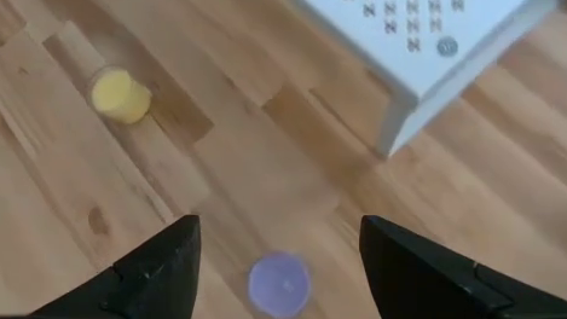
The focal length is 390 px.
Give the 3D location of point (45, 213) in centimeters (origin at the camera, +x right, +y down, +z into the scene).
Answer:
(-25.1, 5.7, 38.8)

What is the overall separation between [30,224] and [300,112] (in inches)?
11.97

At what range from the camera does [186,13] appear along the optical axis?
421 mm

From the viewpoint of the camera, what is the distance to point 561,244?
32.8 cm

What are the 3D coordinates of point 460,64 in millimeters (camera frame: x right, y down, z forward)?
(92, -50, 214)

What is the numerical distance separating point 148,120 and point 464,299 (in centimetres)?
37.8

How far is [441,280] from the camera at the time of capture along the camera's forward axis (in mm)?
72

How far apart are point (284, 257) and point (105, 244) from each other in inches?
7.31

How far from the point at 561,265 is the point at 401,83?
229 millimetres

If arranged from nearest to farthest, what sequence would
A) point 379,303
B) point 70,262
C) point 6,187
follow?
1. point 379,303
2. point 70,262
3. point 6,187

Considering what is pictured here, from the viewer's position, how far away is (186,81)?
402 mm

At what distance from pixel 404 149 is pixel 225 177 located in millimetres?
166

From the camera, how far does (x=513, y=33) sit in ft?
1.19

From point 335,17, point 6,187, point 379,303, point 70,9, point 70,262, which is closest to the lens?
point 379,303

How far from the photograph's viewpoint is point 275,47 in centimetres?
39.7

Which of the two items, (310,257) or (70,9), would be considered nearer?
(310,257)

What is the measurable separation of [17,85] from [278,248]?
0.36 meters

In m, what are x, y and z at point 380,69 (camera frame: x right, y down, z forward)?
(0.052, -0.049, 0.218)

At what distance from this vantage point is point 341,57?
1.267ft

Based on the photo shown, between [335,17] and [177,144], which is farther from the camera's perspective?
[177,144]

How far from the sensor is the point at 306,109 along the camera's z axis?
37.9 cm

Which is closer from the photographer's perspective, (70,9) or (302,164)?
(302,164)

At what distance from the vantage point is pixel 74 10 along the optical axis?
443mm
